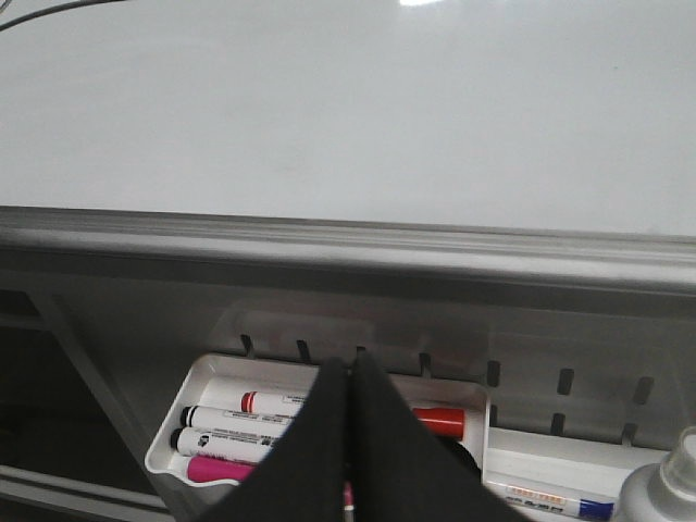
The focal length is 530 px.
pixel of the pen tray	[215, 374]
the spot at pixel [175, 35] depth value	25.5 cm
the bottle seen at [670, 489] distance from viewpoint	23.8 cm
